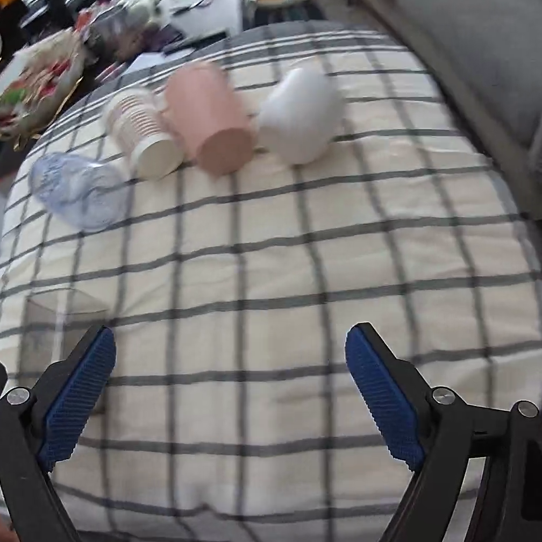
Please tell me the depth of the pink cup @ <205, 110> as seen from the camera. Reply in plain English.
About 27.9 cm.
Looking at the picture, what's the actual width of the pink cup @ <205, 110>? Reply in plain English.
Probably around 6.3 cm.
